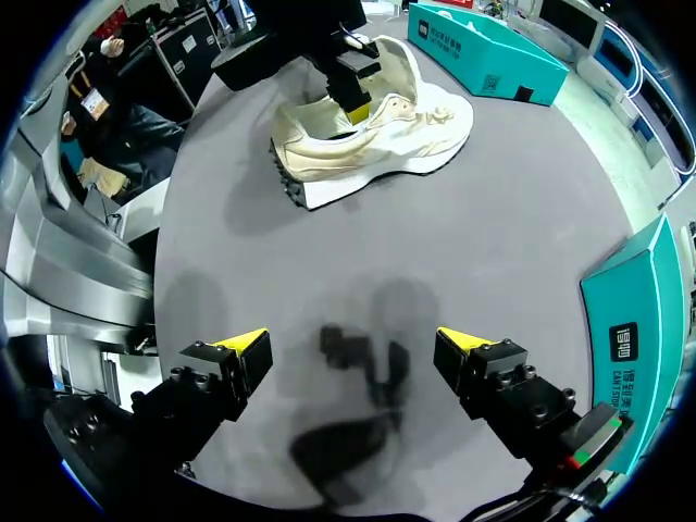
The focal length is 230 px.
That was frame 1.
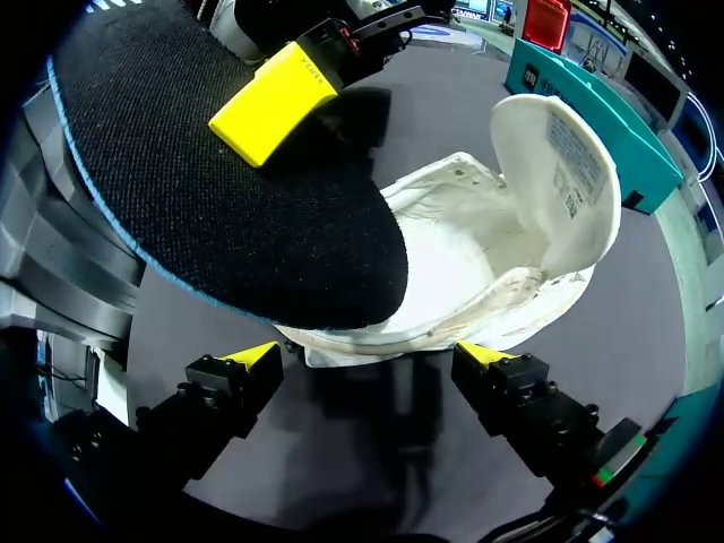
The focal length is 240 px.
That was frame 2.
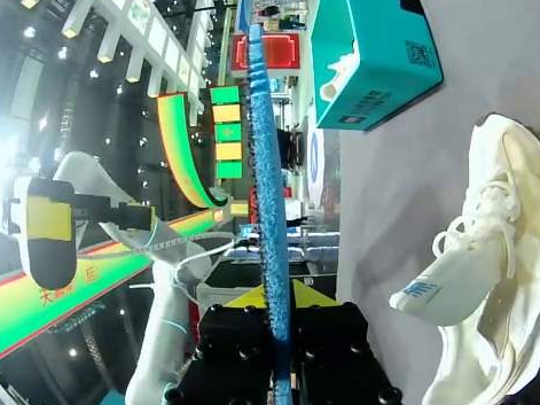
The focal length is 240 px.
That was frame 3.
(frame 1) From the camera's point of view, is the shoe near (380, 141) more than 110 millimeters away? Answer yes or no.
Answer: Yes.
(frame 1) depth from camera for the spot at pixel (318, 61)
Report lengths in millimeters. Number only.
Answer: 138
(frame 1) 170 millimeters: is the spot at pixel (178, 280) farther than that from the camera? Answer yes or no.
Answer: Yes.
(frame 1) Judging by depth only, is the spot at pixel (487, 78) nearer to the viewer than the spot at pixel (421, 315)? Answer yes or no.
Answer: No.
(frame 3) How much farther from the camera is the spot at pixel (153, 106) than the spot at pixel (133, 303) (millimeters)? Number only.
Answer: 1022
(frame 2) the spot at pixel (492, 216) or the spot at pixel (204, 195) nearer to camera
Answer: spot at pixel (204, 195)
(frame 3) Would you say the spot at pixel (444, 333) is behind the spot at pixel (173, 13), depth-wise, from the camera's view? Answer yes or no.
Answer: No.
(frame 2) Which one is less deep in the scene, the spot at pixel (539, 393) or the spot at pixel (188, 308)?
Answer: spot at pixel (539, 393)
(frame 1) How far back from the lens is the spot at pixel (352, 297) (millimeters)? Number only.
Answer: 233
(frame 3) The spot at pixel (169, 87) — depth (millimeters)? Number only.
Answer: 7548
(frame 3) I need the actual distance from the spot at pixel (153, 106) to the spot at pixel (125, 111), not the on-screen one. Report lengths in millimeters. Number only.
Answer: 1395
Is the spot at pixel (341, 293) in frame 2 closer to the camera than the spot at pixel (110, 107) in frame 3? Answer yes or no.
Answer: Yes.
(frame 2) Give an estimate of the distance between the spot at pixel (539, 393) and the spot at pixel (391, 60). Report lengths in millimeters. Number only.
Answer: 672
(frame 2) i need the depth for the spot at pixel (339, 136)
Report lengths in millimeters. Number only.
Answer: 293
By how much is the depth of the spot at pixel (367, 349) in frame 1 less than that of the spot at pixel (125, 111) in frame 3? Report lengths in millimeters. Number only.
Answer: 5682
